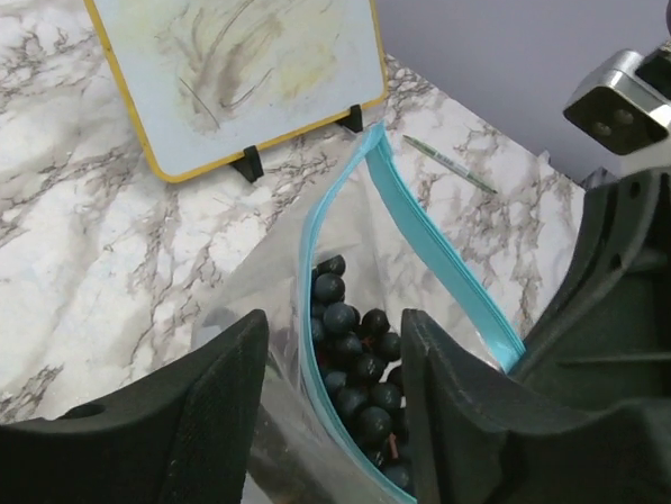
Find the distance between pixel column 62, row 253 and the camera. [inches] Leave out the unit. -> 15.9
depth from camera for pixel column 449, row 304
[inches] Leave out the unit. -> 19.9
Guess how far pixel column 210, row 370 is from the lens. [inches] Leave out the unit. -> 3.7
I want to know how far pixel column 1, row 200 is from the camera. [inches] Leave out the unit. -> 16.1
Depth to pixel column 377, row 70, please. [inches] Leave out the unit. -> 22.3
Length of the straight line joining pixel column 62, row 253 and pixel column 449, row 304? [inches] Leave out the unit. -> 14.2
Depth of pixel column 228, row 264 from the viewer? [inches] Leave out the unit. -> 17.6
